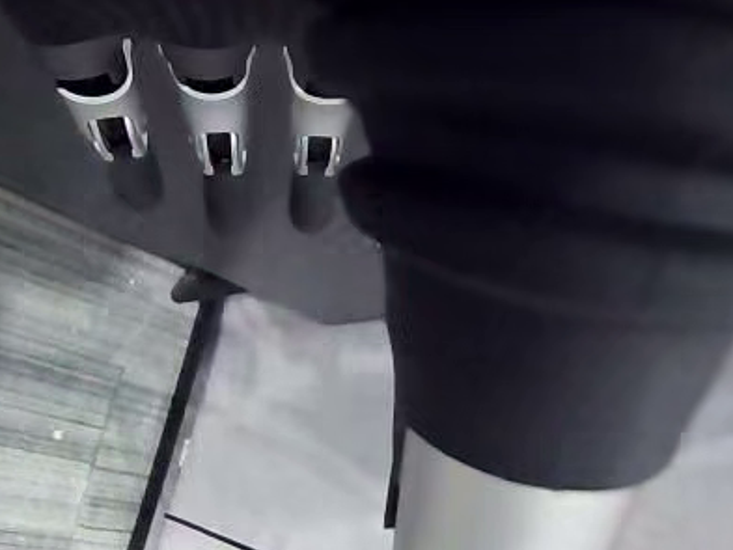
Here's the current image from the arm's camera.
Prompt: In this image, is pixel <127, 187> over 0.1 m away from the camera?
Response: Yes

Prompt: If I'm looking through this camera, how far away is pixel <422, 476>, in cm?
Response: ~7.8 cm

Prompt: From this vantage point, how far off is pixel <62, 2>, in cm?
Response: ~6.9 cm

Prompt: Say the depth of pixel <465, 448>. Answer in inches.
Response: ~2.8 in

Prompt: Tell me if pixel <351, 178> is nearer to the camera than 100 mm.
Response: Yes

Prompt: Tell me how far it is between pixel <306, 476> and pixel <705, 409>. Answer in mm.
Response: ~349 mm

